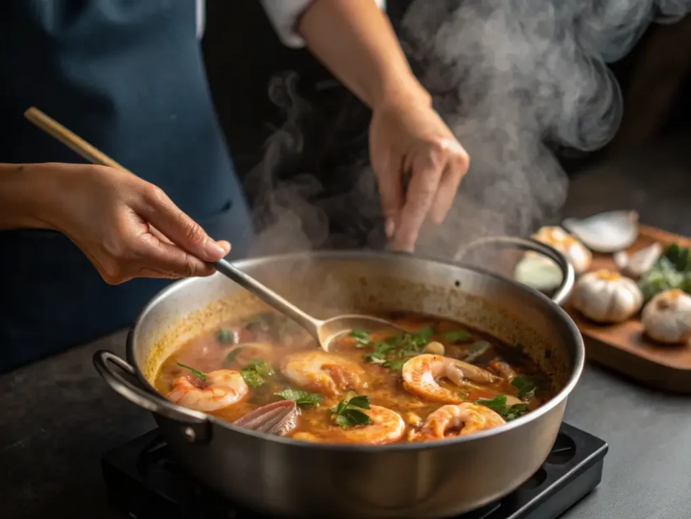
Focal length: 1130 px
**Estimate the distance from the camera to the metal ladle at x=223, y=267. (in cm)**
~85.4 centimetres

**Find the depth of the shrimp at x=362, y=434. (in cm)**
~78.7 centimetres

**How far does the camera sit from the surface at x=210, y=302, in cm?**
~95.0 centimetres

**How far away does the surface at x=616, y=373 sit from the point where this was shot, in cm?**
~99.1 centimetres

**camera to the surface at x=45, y=442 distance pls
(in cm)**
~85.7 centimetres

**At what distance from the camera does the surface at x=343, y=425 appear, in cm?**
~81.2 centimetres

**dist the surface at x=45, y=442 to the metal ladle at x=223, y=267, in cm?**
~19.0 centimetres

